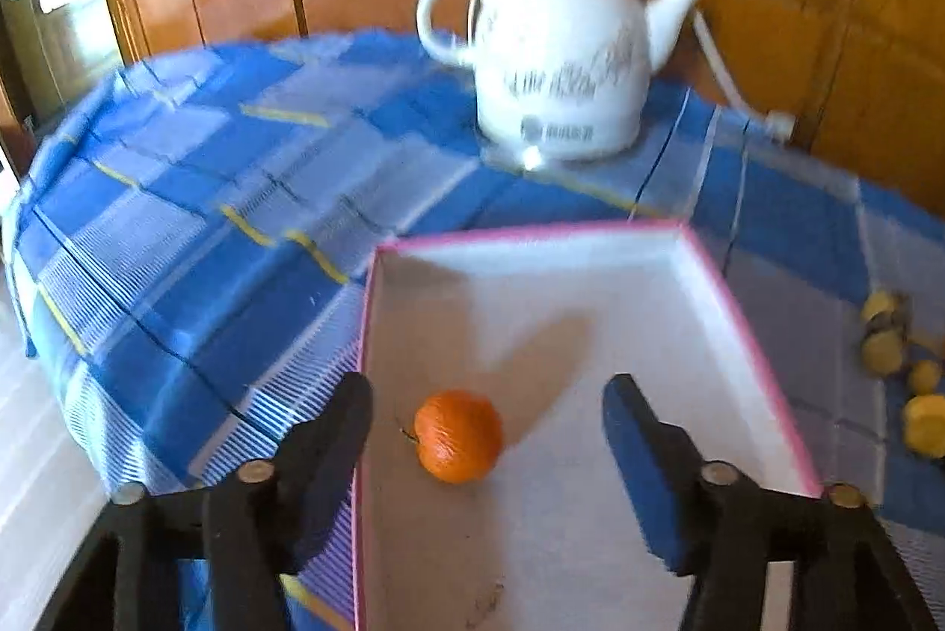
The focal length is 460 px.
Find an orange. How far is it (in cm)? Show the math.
Location: (457, 424)
Opposite edges: (416, 442), (502, 429)
Span in pixels = sqrt((502 - 416)^2 + (442 - 429)^2) = 87 px
Physical span ≈ 3.4 cm
Depth = focal length * physical span / span in pixels = 460 * 3.4 / 87 = 18.0 cm
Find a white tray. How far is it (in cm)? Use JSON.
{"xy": [516, 590], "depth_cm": 15.0}
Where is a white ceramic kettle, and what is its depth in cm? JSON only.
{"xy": [565, 49], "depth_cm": 30.3}
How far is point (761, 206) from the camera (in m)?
0.329
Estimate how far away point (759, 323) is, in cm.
24.6
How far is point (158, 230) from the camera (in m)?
0.330
